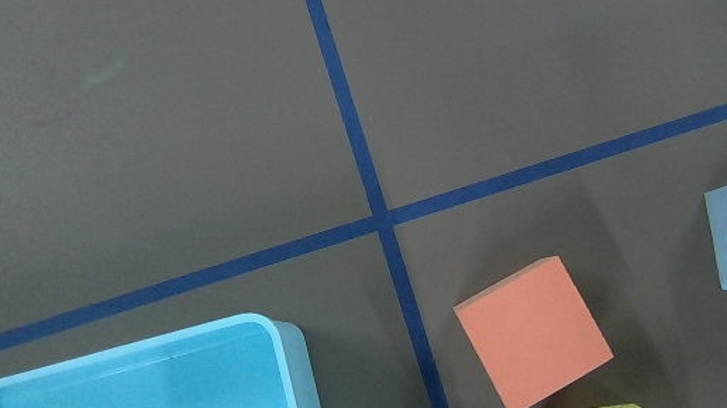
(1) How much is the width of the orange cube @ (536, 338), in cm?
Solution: 6.1 centimeters
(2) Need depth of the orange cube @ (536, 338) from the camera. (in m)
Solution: Around 0.341 meters.
